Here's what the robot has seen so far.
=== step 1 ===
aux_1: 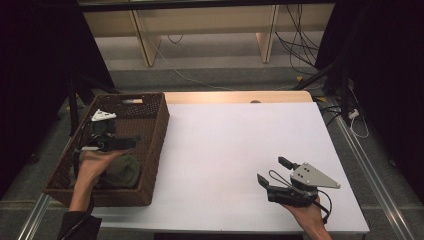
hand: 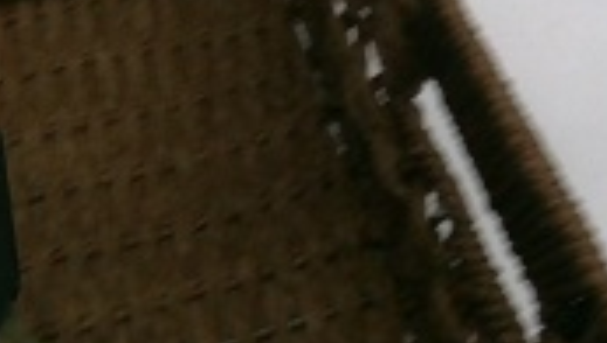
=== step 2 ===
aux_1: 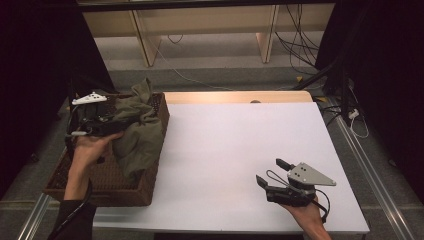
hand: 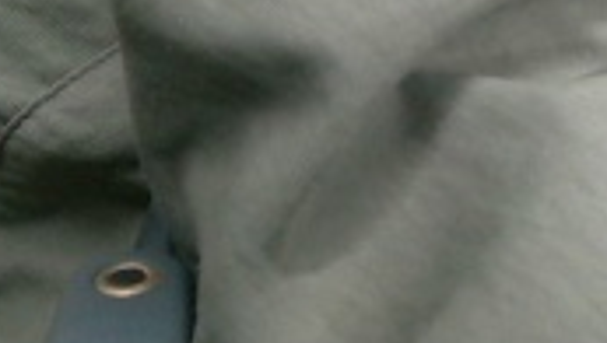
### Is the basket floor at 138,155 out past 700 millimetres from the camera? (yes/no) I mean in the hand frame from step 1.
No.

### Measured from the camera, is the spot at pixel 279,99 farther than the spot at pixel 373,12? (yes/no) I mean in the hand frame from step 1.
Yes.

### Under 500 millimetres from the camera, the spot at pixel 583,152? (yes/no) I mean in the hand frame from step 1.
Yes.

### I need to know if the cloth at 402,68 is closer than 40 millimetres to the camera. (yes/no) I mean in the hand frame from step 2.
No.

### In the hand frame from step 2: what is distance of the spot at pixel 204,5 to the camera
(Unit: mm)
Approximately 72 millimetres.

